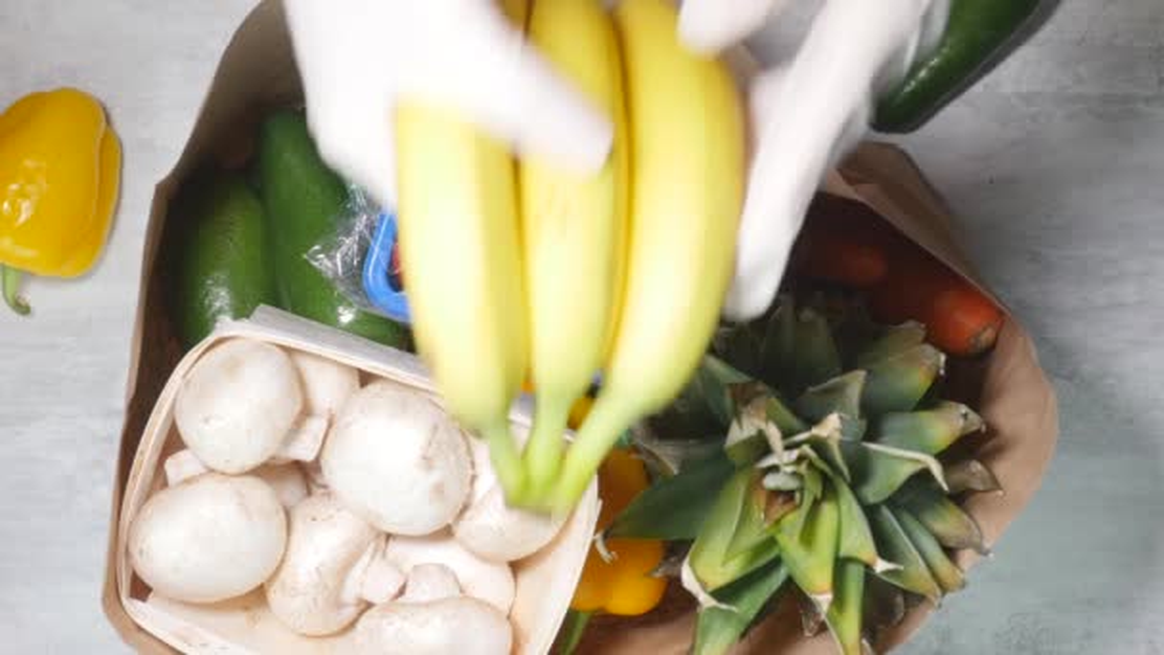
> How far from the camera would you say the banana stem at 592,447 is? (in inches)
around 23.1 inches
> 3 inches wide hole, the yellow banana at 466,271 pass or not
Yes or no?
yes
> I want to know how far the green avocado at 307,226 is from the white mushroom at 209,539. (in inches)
around 7.3 inches
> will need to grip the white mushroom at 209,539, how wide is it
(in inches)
around 2.1 inches
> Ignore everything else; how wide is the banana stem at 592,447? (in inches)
around 0.4 inches
